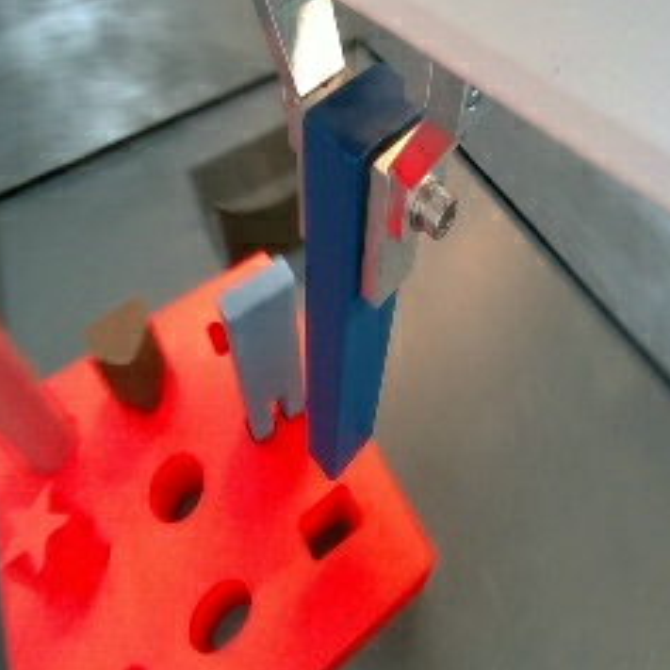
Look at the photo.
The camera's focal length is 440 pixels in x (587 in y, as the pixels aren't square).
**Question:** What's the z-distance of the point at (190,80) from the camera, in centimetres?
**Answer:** 54.7

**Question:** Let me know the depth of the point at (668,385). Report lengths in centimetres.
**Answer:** 37.7

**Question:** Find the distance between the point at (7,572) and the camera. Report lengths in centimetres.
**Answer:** 21.8

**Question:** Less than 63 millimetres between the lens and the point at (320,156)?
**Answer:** No.

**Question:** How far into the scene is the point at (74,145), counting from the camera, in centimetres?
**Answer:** 50.7

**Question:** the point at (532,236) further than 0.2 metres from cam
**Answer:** Yes.

